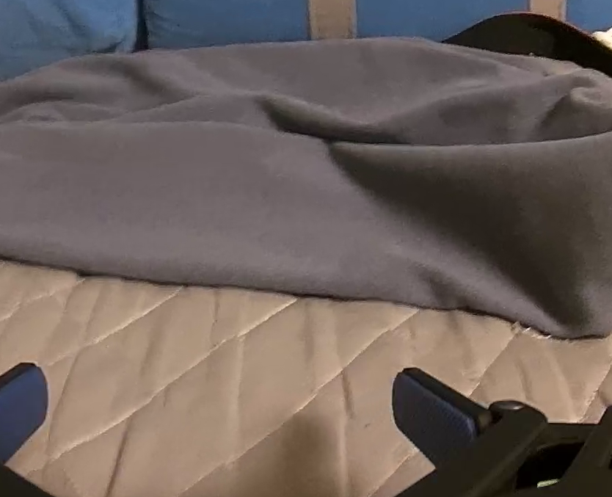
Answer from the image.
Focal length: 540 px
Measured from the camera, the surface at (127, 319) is 10 inches away.
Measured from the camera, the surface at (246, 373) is 9 inches away.
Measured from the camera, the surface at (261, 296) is 10 inches away.
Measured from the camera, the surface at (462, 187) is 10 inches away.
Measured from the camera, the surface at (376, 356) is 9 inches away.
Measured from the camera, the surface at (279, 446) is 8 inches away.
